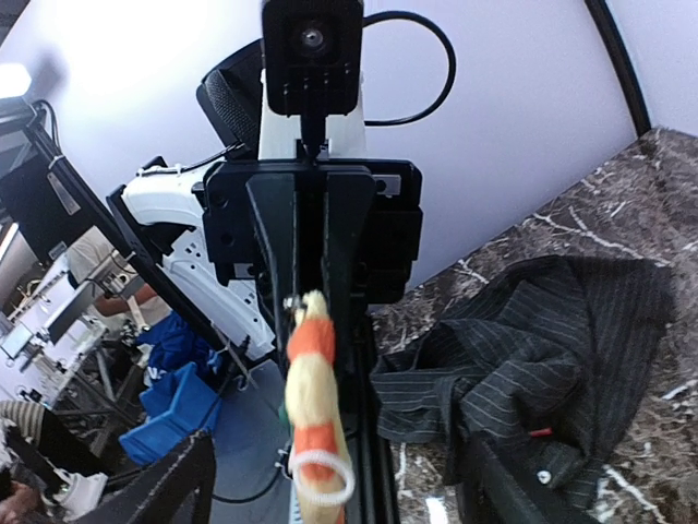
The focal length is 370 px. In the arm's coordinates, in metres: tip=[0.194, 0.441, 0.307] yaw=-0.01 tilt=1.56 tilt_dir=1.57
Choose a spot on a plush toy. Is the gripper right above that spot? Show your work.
Plush toy: at (321, 463)
Spot straight below the gripper: below the picture
Offset right in the picture ≈ 0.005 m
Offset up in the picture ≈ -0.015 m, ignoring height (the point only appears above the landing spot because of the viewpoint)
Picture right, in the arm's axes = (cos(yaw), sin(yaw)) = (cos(-0.01), sin(-0.01)) = (1.000, -0.010)
Picture up, in the arm's axes = (-sin(yaw), cos(yaw)) = (0.010, 1.000)
Move = offset right × picture right + offset up × picture up = 0.005 × (1.000, -0.010) + (-0.015) × (0.010, 1.000) = (0.005, -0.015) m
Target = tip + move = (0.194, 0.441) + (0.005, -0.015) = (0.199, 0.426) m
Length of the move = √(0.005² + (-0.015)²) = 0.016 m
Lined up (within 0.02 m)? 0.016 < 0.02, so yes
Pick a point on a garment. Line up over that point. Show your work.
Garment: at (551, 348)
Spot straight below the gripper: below the picture
Offset right in the picture ≈ 0.103 m
Offset up in the picture ≈ 0.188 m
Picture right, in the arm's axes = (cos(yaw), sin(yaw)) = (cos(-0.01), sin(-0.01)) = (1.000, -0.010)
Picture up, in the arm's axes = (-sin(yaw), cos(yaw)) = (0.010, 1.000)
Move = offset right × picture right + offset up × picture up = 0.103 × (1.000, -0.010) + 0.188 × (0.010, 1.000) = (0.105, 0.187) m
Target = tip + move = (0.194, 0.441) + (0.105, 0.187) = (0.299, 0.628) m
Length of the move = √(0.105² + 0.187²) = 0.214 m
Lined up to begin with (within 0.02 m)? 0.214 ≥ 0.02, so no
